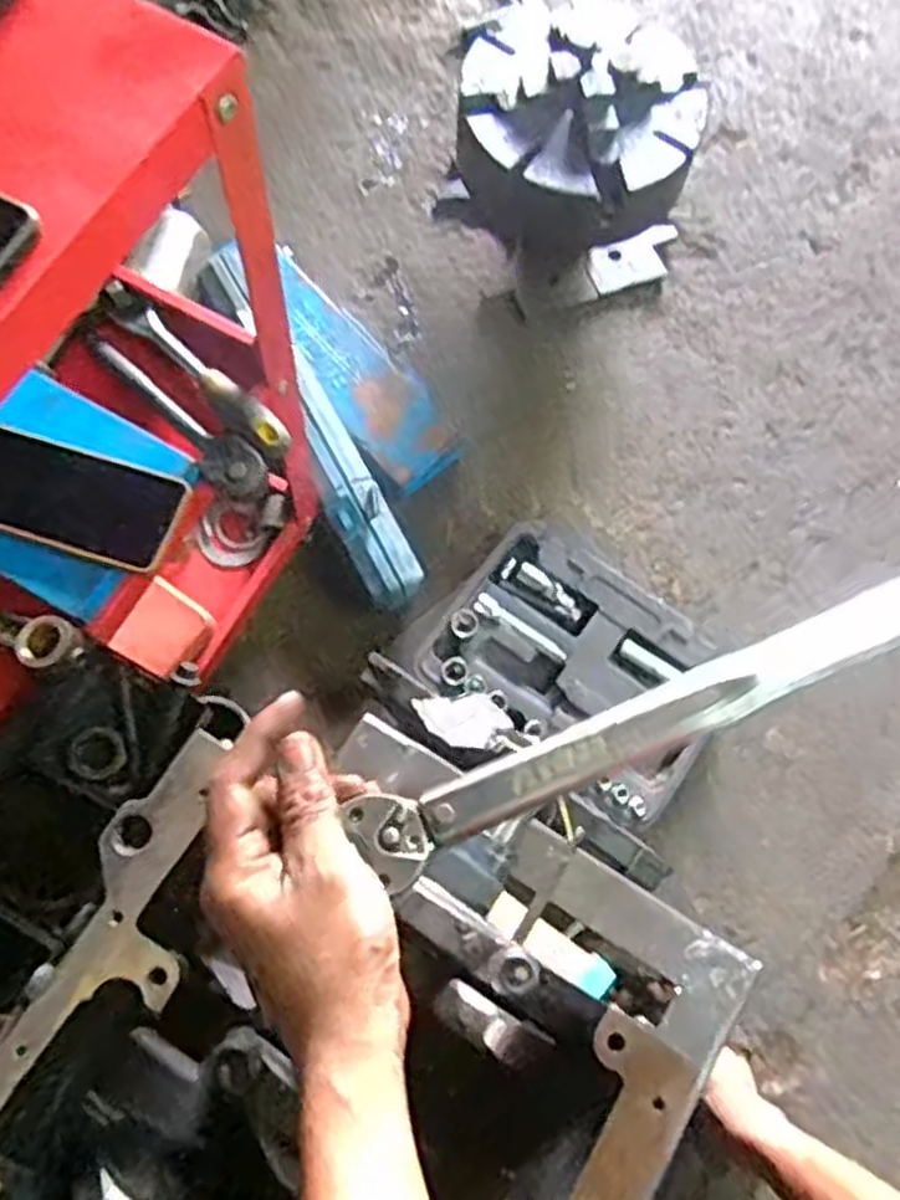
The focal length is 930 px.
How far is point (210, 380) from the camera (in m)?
0.762
